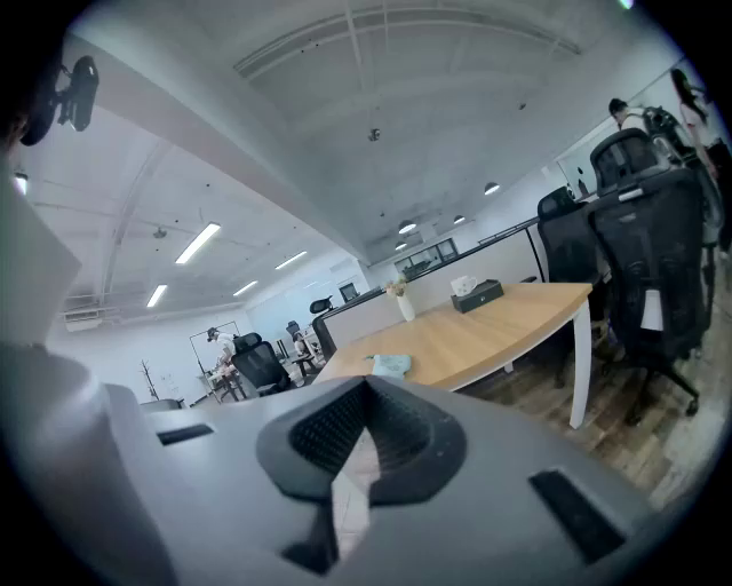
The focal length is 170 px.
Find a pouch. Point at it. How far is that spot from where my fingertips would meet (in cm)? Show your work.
Where the fingertips would meet: at (354, 370), depth ≈ 10.7 cm
Pouch: at (391, 364), depth ≈ 57.7 cm
Forward = object depth − fingertip depth = 57.7 − 10.7 = 47.0 cm
Right of the fingertips ≈ 10.1 cm
Down from the fingertips ≈ 21.4 cm
Straight-line distance = √(forward² + right² + down²) = √(47.0² + 10.1² + 21.4²) = 52.6 cm
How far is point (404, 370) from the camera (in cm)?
54.0
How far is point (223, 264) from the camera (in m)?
4.270
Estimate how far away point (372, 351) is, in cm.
86.1
